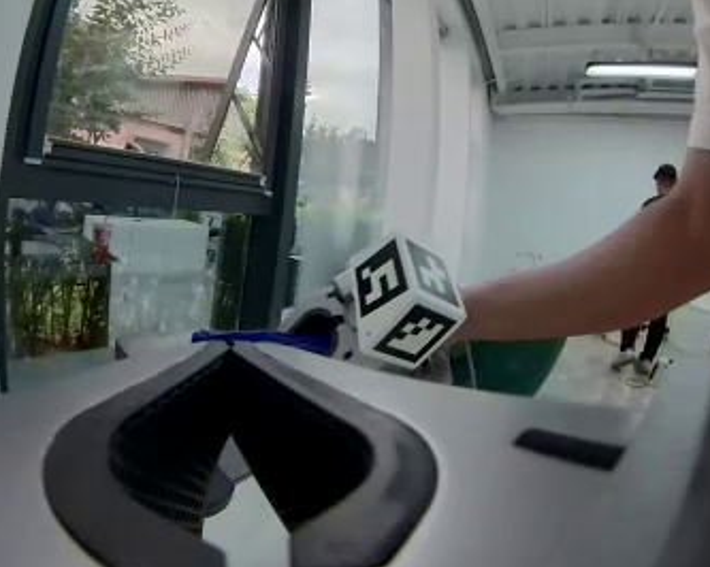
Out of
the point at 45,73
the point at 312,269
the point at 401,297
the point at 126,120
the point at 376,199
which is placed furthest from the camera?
the point at 376,199

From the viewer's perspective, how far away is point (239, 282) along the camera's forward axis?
1058 mm

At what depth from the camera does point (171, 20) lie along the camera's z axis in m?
0.530

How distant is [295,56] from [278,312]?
83.0 centimetres

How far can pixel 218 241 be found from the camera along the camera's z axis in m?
1.055

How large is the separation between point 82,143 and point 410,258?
605 mm

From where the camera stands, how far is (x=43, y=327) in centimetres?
75.6

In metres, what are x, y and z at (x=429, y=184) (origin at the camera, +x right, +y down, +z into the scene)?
(0.375, -0.457, 1.572)

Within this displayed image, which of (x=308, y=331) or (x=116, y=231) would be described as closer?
(x=308, y=331)

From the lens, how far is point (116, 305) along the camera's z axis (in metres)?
0.959

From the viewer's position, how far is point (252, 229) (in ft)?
3.245

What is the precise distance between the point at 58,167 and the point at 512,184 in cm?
445.4

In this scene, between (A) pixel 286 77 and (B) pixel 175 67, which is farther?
(A) pixel 286 77

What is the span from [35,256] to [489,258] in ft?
14.420

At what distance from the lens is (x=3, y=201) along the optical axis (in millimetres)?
297

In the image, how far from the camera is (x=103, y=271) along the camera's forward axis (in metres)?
0.884

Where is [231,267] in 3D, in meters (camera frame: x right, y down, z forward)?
(-0.415, -0.043, 1.060)

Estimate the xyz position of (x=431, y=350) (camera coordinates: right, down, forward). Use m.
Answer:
(0.064, 0.056, 0.288)

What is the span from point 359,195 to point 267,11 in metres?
1.173

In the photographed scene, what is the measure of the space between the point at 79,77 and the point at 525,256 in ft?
14.825

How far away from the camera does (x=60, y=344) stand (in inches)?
32.68

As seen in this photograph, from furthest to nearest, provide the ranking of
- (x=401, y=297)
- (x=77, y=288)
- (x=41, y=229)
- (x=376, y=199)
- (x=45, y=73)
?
(x=376, y=199) → (x=77, y=288) → (x=41, y=229) → (x=45, y=73) → (x=401, y=297)
